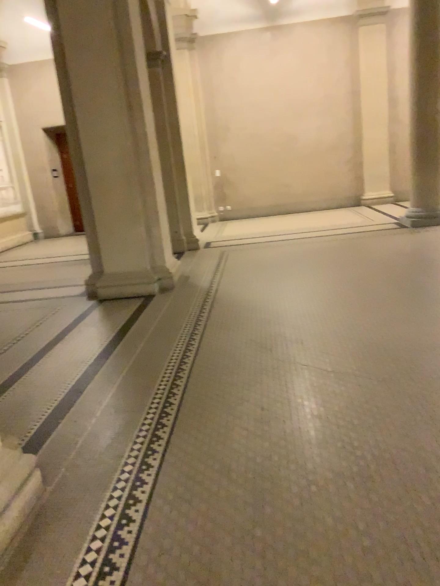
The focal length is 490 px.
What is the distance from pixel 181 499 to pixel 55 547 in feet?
1.75

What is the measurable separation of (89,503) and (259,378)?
139 cm

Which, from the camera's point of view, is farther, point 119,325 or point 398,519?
point 119,325

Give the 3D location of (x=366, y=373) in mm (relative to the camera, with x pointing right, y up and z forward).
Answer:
(936, -549, 3090)

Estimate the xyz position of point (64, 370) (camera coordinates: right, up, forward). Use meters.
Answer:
(-1.16, -0.63, 3.67)

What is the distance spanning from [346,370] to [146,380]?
1343 mm

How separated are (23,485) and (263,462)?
3.51 feet

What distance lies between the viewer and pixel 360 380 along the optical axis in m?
3.01

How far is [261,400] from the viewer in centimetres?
290

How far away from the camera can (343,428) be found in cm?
251

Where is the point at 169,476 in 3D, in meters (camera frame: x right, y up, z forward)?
(-0.23, -0.90, 2.30)

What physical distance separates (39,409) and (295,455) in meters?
1.67

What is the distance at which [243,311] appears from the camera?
459 centimetres

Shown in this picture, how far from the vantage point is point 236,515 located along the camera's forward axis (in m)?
1.99

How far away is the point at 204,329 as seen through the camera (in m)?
4.23

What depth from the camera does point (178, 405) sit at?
2969 mm

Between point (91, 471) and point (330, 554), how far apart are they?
1206 mm

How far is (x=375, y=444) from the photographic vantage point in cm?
235

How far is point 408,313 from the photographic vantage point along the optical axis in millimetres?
4059
